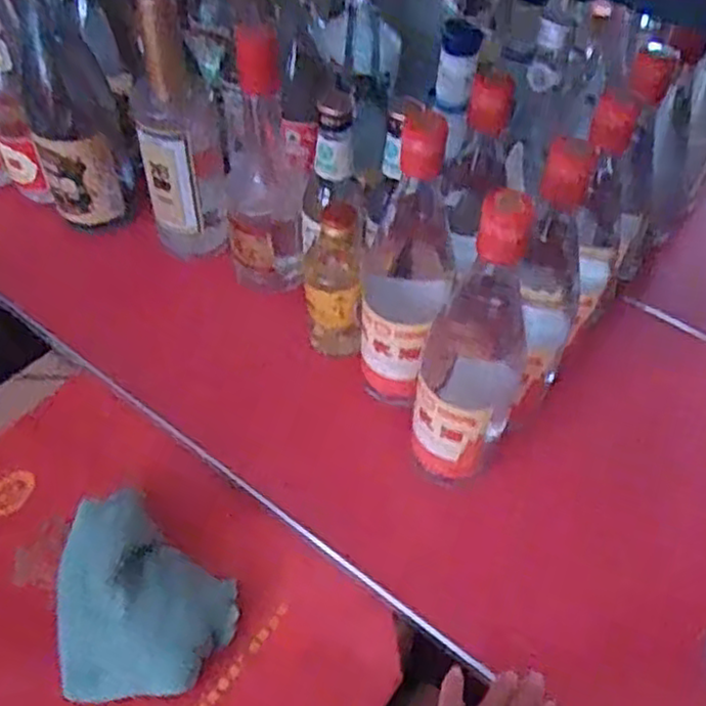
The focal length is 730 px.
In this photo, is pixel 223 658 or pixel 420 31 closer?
pixel 223 658

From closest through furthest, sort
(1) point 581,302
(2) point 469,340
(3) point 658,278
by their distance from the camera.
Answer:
1. (2) point 469,340
2. (1) point 581,302
3. (3) point 658,278

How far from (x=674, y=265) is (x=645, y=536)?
0.343 meters

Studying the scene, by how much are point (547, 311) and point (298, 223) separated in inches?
10.11

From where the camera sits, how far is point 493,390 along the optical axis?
1.648ft

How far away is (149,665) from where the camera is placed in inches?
19.77

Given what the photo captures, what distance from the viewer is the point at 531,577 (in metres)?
0.612

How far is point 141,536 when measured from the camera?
0.521 meters

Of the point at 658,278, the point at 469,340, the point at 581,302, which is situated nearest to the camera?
the point at 469,340

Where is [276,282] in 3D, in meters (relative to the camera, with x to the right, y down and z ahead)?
(-0.075, -0.069, 0.723)

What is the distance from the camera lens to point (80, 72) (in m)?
0.673

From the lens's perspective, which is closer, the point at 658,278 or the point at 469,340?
the point at 469,340

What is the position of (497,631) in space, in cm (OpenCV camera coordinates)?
(11.8, 22.6, 59.5)

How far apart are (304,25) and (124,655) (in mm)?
522

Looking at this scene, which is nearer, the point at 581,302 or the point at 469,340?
the point at 469,340

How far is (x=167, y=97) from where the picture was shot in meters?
0.631

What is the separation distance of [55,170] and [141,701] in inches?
19.58

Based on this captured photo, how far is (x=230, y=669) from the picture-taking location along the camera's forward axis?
0.520 meters

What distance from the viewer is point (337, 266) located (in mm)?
601

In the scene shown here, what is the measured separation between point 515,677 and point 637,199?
0.375m

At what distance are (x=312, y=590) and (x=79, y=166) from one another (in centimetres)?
45.2

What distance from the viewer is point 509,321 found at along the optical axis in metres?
0.482

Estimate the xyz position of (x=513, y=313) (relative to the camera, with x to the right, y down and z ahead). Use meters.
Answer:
(0.105, -0.026, 0.479)
